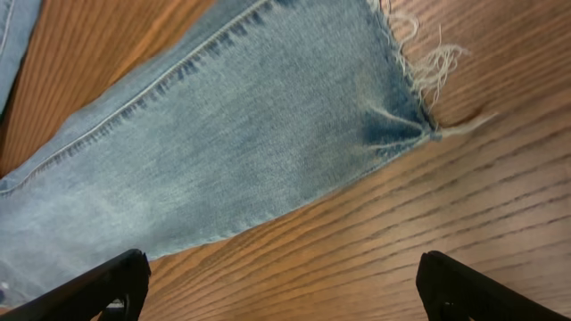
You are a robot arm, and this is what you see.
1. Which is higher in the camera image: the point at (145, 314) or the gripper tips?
the gripper tips
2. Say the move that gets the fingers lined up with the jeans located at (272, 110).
left 0.008 m; up 0.021 m
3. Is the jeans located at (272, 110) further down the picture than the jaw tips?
no
